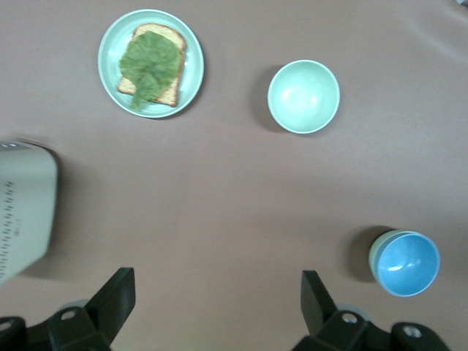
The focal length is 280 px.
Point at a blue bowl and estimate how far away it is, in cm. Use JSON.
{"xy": [404, 257], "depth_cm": 62.3}
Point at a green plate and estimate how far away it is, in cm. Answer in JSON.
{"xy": [118, 36], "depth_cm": 54.1}
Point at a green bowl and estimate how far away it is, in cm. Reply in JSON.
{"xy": [304, 88], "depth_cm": 56.9}
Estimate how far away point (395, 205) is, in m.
0.627
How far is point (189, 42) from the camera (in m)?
0.547
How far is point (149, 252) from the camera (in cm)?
62.4
